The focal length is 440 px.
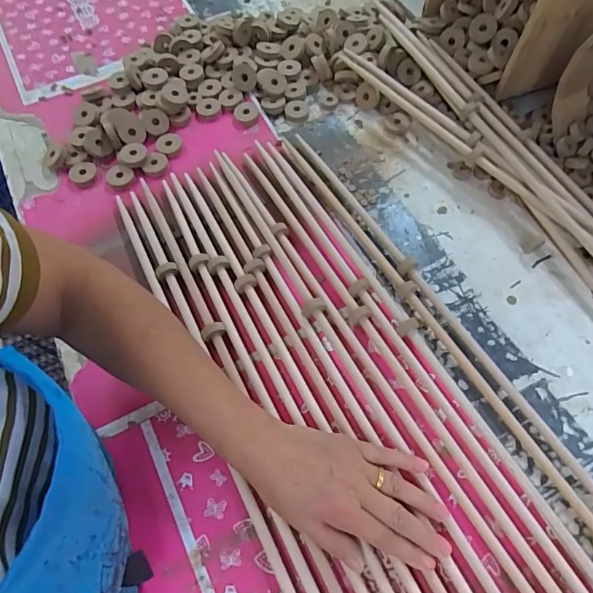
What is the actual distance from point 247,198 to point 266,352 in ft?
0.67

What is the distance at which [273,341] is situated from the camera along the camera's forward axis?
47.5cm

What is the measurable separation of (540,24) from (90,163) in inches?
22.99

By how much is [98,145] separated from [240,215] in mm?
226

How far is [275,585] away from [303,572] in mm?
26

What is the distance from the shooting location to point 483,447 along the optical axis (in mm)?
417

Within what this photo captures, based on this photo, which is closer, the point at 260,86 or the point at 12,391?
the point at 12,391

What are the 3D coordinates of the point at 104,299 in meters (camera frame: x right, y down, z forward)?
(-0.159, 0.003, 0.370)

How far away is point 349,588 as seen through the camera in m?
0.37

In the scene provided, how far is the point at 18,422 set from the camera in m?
0.26

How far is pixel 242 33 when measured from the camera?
66.9cm

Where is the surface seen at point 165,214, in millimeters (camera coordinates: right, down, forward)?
(-163, -102, 555)

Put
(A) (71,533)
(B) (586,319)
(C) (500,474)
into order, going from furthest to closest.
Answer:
(B) (586,319) → (C) (500,474) → (A) (71,533)

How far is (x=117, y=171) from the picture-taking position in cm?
58.9

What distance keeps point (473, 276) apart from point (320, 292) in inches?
7.15

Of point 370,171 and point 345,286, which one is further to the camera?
point 370,171

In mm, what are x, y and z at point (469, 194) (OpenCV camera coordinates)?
(226, -132, 561)

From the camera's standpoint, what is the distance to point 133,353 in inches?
14.52

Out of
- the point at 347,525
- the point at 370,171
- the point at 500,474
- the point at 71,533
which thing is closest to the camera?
the point at 71,533

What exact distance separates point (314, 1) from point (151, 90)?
33.7 cm

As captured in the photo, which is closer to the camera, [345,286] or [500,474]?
[500,474]

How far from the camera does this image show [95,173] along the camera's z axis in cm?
58.7

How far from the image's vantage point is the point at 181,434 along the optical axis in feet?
1.43
